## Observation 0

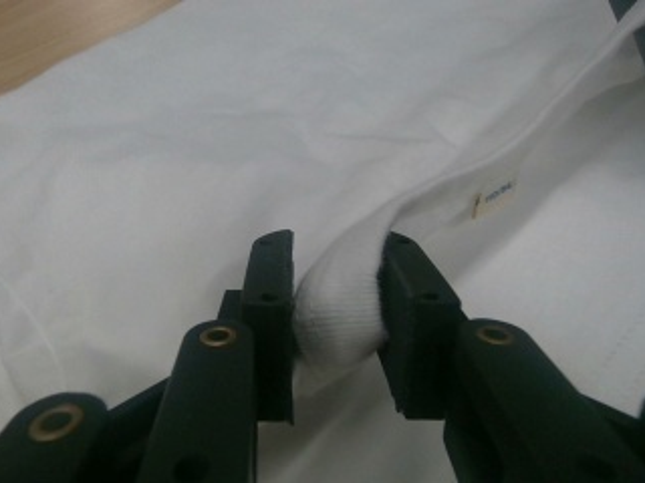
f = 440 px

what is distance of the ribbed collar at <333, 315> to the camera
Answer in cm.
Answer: around 8.6 cm
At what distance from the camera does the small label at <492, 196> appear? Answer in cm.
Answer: around 12.6 cm
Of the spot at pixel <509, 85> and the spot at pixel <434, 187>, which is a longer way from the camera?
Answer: the spot at pixel <509, 85>
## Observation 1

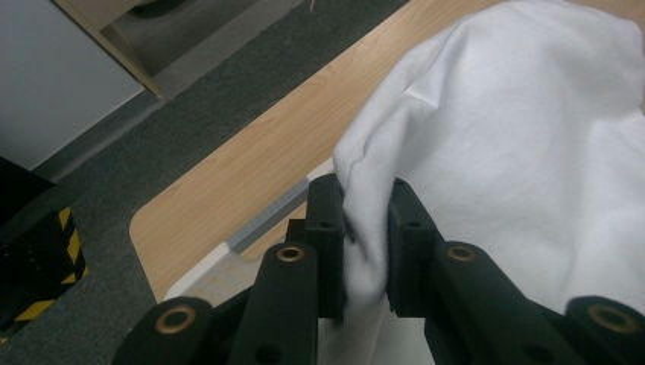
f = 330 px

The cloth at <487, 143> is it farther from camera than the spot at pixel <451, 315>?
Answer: yes
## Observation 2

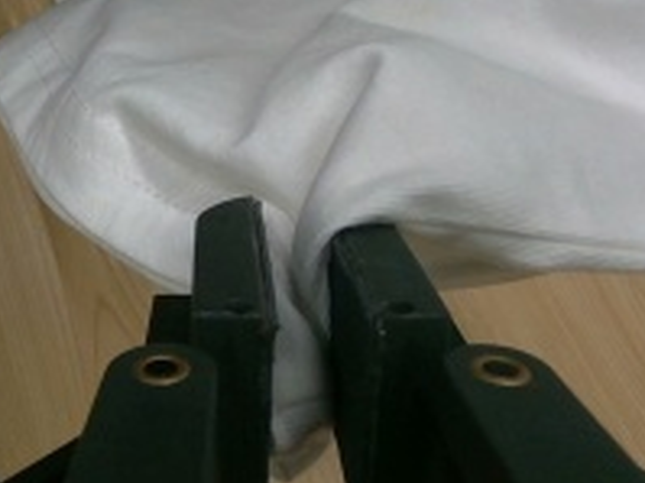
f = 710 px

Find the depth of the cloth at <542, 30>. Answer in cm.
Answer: around 12.2 cm
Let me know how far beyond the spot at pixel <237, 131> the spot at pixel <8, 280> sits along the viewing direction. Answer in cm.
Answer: around 16.3 cm
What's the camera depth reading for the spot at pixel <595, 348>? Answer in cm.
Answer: around 32.7 cm
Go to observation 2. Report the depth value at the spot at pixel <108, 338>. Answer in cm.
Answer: around 27.0 cm
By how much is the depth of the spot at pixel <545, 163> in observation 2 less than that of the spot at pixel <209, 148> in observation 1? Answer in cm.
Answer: 109.6 cm
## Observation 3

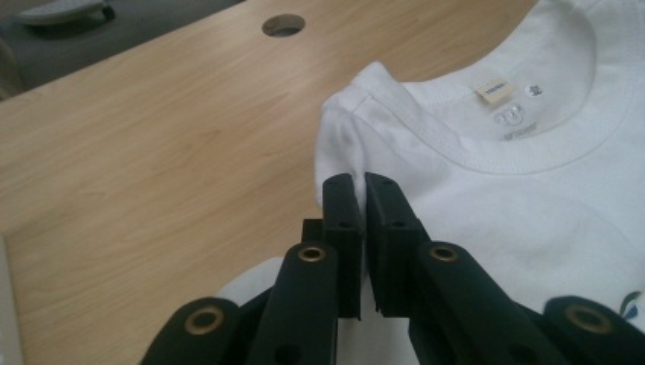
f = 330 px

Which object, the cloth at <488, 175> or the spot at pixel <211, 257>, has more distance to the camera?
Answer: the spot at pixel <211, 257>
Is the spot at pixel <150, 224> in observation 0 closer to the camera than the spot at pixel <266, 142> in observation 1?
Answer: yes
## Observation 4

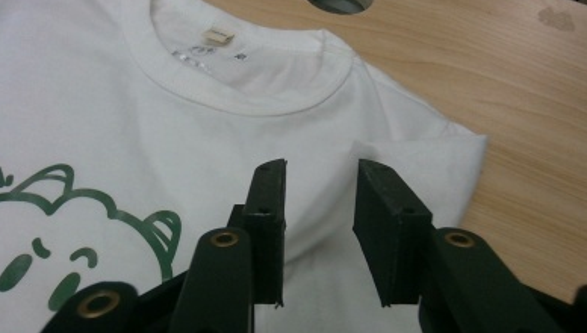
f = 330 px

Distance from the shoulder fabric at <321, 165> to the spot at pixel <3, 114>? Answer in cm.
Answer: around 15.1 cm
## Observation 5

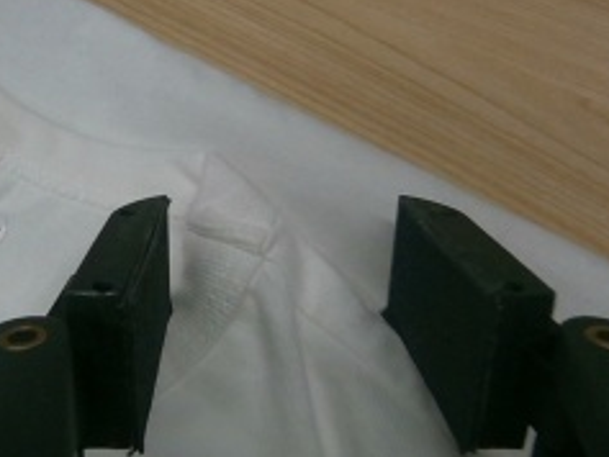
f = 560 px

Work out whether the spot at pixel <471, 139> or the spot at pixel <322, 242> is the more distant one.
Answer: the spot at pixel <471, 139>
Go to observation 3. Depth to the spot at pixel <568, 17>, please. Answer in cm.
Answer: around 16.7 cm
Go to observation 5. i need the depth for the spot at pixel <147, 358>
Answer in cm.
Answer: around 7.6 cm
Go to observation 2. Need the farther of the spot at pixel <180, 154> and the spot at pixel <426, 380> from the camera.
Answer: the spot at pixel <180, 154>
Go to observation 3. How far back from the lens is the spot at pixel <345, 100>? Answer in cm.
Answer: around 14.1 cm
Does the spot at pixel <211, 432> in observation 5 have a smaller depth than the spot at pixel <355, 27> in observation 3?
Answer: yes
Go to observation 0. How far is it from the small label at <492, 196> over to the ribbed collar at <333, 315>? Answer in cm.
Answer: around 6.6 cm
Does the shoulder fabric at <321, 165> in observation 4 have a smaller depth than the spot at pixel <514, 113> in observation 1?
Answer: no
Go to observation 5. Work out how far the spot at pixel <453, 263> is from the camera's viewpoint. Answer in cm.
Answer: around 8.1 cm
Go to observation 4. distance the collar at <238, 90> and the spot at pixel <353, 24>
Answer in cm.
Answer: around 8.9 cm
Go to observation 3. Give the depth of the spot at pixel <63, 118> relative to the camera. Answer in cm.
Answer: around 30.7 cm
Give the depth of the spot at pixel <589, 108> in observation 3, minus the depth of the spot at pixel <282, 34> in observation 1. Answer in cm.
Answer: -121.7 cm
